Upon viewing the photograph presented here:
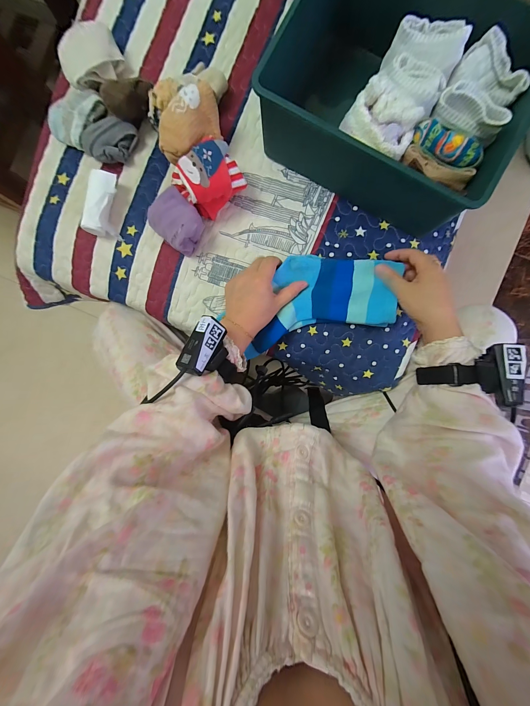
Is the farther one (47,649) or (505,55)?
(505,55)

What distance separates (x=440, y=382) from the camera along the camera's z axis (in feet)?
1.026

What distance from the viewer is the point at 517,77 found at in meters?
0.335

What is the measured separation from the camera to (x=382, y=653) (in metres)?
0.168

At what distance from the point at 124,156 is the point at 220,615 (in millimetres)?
575

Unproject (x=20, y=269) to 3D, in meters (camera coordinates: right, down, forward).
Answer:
(-0.438, -0.150, 0.472)

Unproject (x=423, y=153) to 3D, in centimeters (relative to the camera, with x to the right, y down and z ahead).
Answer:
(20.9, -26.3, 34.8)

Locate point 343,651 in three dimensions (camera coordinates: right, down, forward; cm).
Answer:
(5.0, 19.3, 17.0)

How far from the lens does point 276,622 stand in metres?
0.184

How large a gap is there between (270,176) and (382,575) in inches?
19.82

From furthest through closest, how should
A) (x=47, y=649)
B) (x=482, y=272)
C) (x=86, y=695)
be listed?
(x=482, y=272), (x=47, y=649), (x=86, y=695)

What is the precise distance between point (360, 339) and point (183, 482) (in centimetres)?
31.7

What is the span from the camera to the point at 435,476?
298 mm

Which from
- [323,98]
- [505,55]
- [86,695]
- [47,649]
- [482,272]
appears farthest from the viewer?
[482,272]

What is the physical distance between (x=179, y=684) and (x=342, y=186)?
0.529 metres

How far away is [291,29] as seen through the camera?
1.014ft

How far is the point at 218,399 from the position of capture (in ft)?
1.034

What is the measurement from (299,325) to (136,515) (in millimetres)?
308

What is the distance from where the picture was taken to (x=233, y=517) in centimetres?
23.4

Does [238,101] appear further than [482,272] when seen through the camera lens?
No

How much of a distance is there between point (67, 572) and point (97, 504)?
0.173 feet

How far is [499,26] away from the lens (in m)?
0.317

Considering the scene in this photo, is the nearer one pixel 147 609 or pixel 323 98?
pixel 147 609
